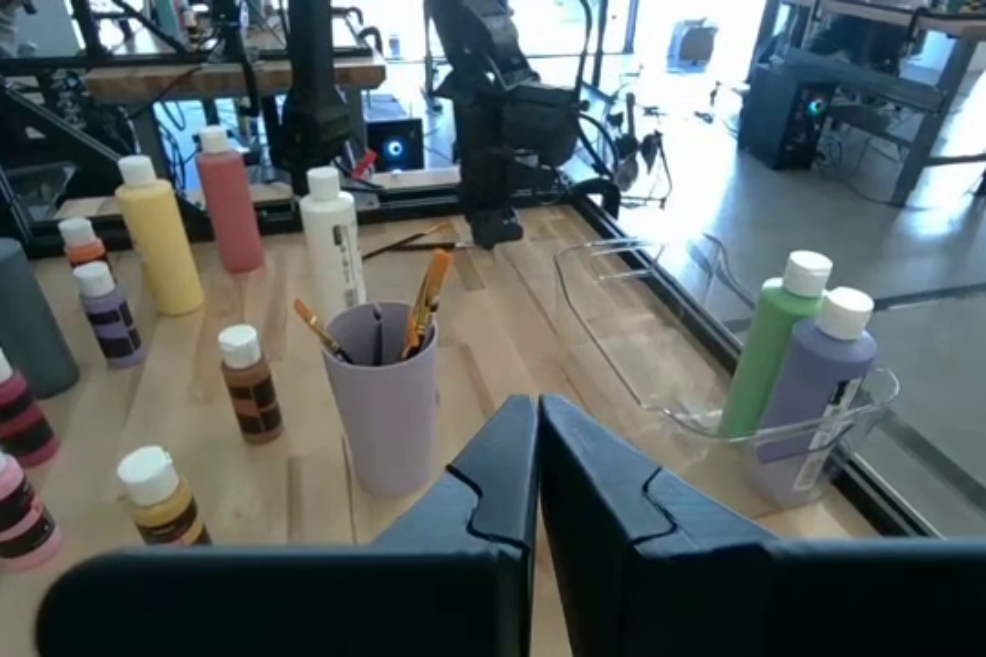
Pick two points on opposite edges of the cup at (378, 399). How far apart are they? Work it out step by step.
True size ≈ 6.8 cm
Opposite edges: (335, 399), (435, 399)
Size in the image = 435 - 335 = 100 px
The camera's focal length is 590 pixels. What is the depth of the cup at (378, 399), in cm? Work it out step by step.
Distance = focal length · true size / size in the image = 590 · 6.8 / 100 = 40.1 cm
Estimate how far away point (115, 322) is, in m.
0.53
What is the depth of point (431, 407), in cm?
42.6
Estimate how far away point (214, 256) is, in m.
0.73
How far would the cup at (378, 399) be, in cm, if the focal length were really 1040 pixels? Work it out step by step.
Distance = focal length · true size / size in the image = 1040 · 6.8 / 100 = 70.7 cm
